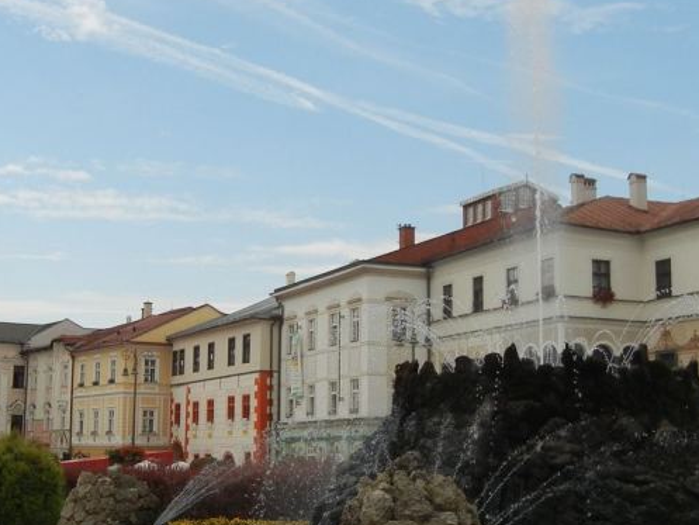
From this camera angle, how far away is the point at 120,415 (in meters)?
75.3

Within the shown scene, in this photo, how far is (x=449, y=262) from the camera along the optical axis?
5414 cm

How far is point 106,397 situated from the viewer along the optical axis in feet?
255

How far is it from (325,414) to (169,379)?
21.3 m

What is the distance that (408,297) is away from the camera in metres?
55.3

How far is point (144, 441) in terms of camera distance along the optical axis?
247ft

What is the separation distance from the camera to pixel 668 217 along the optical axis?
155ft

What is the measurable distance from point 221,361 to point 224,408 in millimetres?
2926

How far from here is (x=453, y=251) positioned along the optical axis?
181 ft

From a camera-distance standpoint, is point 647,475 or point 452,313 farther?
point 452,313

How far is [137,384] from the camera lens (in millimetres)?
74996

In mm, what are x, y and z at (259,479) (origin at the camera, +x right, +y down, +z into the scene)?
(-2016, 4840, 26402)

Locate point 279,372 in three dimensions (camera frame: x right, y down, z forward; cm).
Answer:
(-380, 591, 6371)

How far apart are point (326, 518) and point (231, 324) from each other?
5449 cm

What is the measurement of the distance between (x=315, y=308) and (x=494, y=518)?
47.8m

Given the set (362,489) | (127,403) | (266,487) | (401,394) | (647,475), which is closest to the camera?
(362,489)

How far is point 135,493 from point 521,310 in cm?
3403

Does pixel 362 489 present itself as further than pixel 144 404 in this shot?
No

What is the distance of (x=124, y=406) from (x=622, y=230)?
38.8 meters

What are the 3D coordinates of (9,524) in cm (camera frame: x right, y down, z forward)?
(-559, 430, 1920)

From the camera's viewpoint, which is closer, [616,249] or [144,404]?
[616,249]

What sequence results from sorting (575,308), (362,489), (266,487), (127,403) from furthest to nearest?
(127,403)
(575,308)
(266,487)
(362,489)

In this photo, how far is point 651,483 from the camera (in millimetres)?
11957
